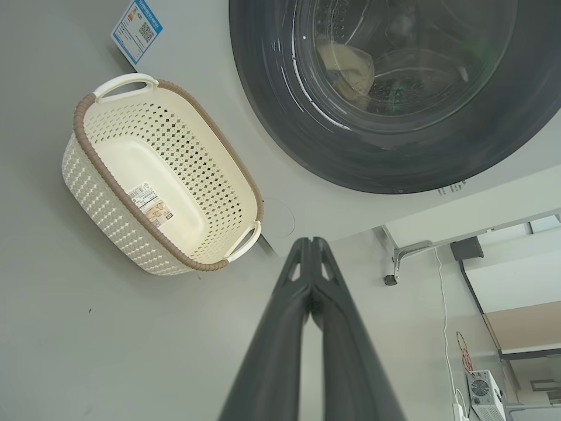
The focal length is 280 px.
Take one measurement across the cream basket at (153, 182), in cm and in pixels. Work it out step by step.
Actual span ≈ 26.0 cm
Edge pixels: (97, 225), (220, 133)
Apparent span = √((220 - 97)² + (225 - 133)²) = 154 px
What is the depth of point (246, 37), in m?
0.44
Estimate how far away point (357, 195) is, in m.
0.58
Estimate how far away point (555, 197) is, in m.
1.14
